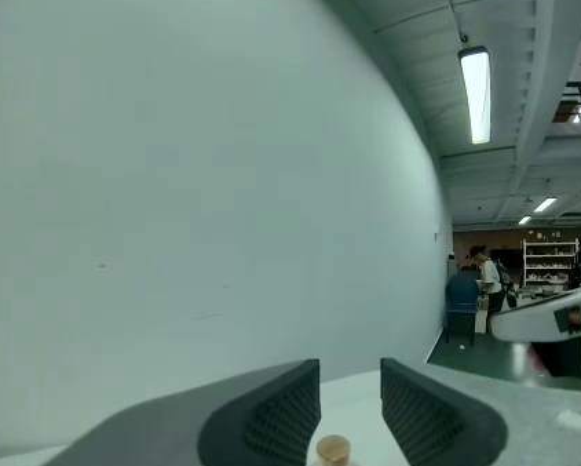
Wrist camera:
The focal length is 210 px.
Relative to the camera, the spot at x=375, y=197 sits at a depth of 817 millimetres.
Relative to the camera, the spot at x=494, y=284 sits at a depth of 1784 millimetres.
Relative to the camera, the spot at x=510, y=230 sits at a depth of 2874 millimetres.
Relative to the camera, the spot at x=351, y=370 sits at a depth of 594 millimetres.
